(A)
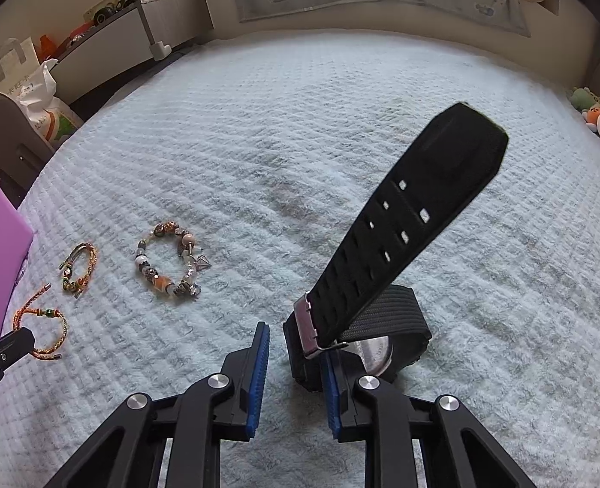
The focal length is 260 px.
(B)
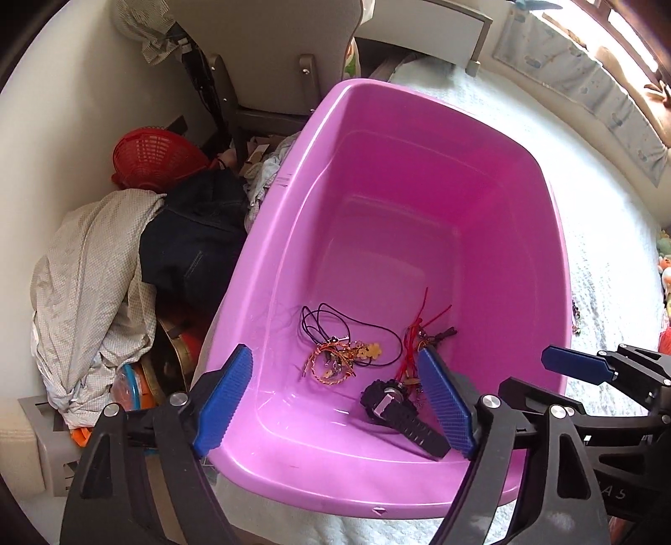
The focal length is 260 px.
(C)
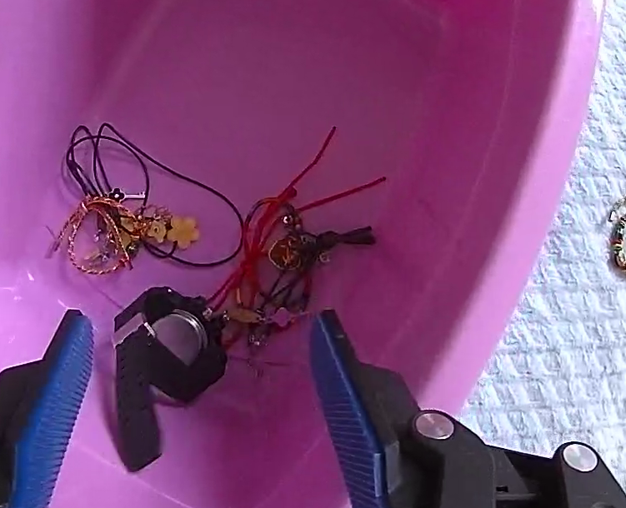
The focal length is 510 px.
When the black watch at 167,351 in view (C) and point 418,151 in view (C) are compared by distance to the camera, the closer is the black watch at 167,351 in view (C).
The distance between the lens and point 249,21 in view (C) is 32 cm.
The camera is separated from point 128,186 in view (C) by 32 cm.
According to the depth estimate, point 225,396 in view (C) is 31 cm from the camera.
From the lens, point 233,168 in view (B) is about 81 cm away.
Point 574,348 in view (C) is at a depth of 31 cm.
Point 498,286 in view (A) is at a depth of 14 cm.
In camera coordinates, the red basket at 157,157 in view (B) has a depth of 53 cm.
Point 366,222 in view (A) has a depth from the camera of 7 cm.
